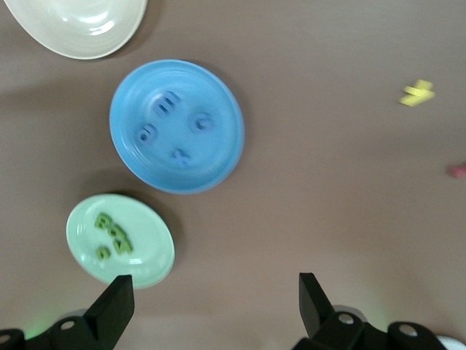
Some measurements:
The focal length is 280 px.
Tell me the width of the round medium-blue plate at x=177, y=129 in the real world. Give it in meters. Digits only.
0.197
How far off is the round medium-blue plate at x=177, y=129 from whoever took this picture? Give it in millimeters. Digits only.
430
